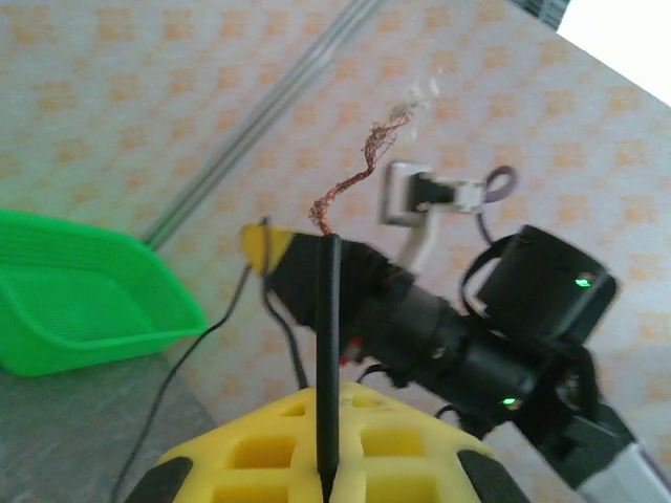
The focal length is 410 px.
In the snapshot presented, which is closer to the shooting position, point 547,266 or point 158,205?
point 547,266

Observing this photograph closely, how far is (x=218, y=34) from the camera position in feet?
2.120

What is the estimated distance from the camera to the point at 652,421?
2.110 ft

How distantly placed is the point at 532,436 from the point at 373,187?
588mm

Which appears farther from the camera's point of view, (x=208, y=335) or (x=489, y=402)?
(x=208, y=335)

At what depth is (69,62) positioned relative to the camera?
20.51 inches

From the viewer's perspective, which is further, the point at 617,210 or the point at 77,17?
the point at 617,210

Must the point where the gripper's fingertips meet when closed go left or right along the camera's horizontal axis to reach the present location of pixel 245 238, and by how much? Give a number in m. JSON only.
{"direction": "left", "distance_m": 0.055}

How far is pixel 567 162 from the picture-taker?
70.6 centimetres

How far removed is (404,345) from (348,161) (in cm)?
61.2

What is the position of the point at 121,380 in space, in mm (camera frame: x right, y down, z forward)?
(-333, 204, 651)

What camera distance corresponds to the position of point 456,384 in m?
0.250

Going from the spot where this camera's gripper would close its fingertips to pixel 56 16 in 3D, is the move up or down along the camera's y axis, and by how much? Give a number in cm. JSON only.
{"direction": "up", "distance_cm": 30.9}

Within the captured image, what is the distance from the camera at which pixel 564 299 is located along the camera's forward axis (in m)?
0.240

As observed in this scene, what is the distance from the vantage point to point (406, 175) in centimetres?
25.1

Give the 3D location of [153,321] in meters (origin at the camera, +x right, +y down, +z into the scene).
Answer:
(-0.352, 0.137, 0.818)

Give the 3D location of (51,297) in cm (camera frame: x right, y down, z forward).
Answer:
(-45.6, 7.3, 66.9)

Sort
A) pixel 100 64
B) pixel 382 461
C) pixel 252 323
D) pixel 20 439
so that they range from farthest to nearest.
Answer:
pixel 252 323 > pixel 100 64 > pixel 20 439 > pixel 382 461

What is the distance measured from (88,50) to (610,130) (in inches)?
31.70

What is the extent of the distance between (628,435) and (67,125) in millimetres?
719

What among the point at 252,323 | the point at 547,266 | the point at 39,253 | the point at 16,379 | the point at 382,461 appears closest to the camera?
the point at 382,461

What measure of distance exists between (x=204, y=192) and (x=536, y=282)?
747 mm

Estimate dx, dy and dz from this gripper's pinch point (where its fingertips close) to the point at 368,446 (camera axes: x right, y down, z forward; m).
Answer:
(0.005, -0.001, -0.022)

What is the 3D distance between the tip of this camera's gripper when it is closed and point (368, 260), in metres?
0.157

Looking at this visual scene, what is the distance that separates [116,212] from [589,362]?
776 millimetres

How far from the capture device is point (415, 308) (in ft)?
0.818

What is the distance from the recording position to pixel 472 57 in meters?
0.766
